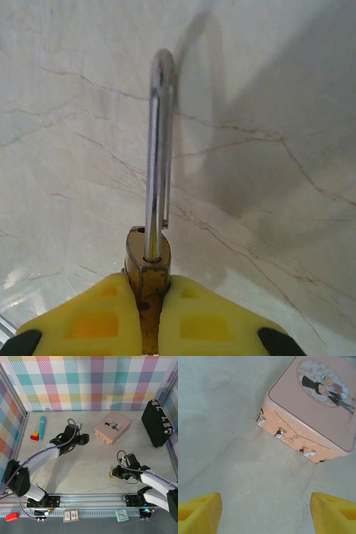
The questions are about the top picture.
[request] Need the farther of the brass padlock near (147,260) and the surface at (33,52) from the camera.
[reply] The surface at (33,52).
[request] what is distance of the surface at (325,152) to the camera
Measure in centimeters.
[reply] About 7.6 cm.
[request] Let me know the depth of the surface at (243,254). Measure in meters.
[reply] About 0.097 m.
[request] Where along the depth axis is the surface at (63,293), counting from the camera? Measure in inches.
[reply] About 7.0 in.
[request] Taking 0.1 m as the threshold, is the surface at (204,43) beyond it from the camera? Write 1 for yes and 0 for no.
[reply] 0
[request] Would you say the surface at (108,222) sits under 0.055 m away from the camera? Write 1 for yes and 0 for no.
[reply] 0
